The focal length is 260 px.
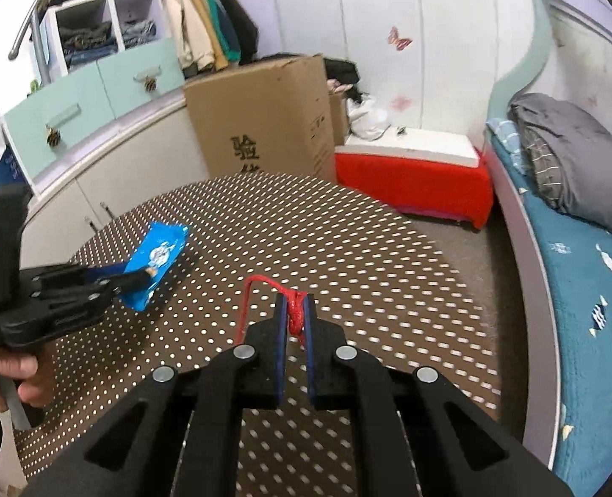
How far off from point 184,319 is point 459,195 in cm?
121.5

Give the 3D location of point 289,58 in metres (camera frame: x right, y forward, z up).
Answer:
(-0.054, 0.762, 0.686)

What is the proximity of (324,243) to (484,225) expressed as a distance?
4.379 feet

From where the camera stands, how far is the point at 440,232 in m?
1.196

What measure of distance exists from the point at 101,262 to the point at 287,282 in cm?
27.8

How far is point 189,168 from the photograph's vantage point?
0.927 metres

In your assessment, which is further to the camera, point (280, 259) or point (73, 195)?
point (73, 195)

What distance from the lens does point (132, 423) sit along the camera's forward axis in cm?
4.7

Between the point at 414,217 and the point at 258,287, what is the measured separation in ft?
4.099

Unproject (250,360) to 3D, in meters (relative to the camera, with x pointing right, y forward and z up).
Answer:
(-0.018, 0.077, -0.036)

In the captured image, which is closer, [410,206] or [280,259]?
[280,259]

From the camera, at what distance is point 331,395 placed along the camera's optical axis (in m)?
0.068

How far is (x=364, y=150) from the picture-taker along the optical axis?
3.714 ft

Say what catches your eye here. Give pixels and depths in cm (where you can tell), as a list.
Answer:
- red low cabinet (412, 179): 109.3 cm
- thin red string (293, 319)

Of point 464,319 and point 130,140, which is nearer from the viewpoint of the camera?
point 464,319

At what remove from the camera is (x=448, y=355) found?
0.157 m

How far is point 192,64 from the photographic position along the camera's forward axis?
2.702 feet

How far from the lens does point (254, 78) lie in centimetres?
65.3
